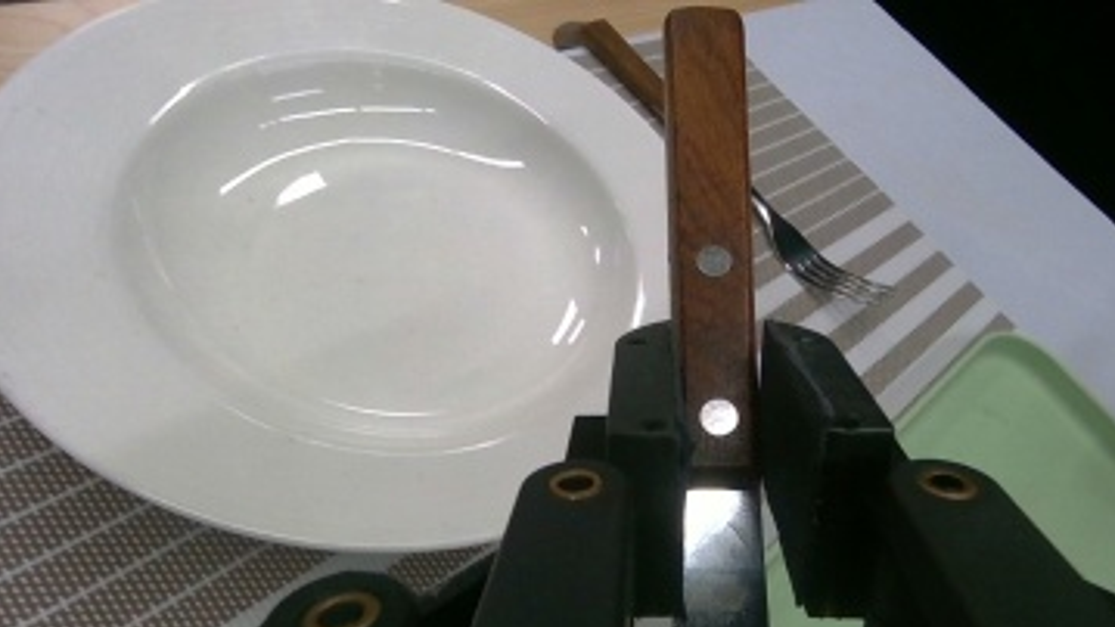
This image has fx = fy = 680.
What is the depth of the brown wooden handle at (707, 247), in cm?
10.6
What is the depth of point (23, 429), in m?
0.173
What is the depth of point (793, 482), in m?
0.083
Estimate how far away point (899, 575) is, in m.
0.070
